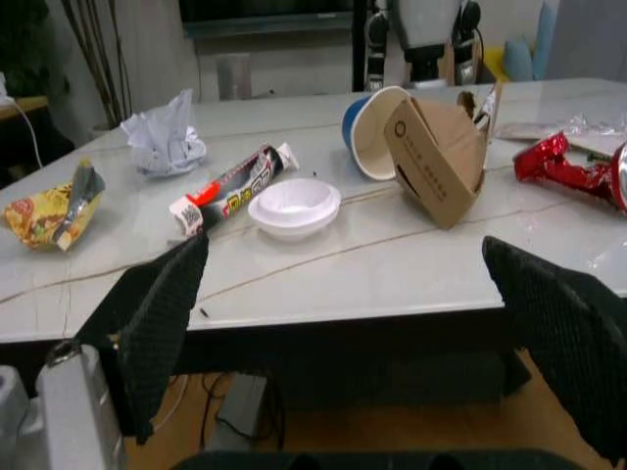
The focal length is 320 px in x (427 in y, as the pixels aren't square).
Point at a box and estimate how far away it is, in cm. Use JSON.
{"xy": [438, 144], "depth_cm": 29.6}
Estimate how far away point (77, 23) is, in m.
2.186
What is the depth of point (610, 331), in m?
0.076
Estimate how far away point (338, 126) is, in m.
0.622
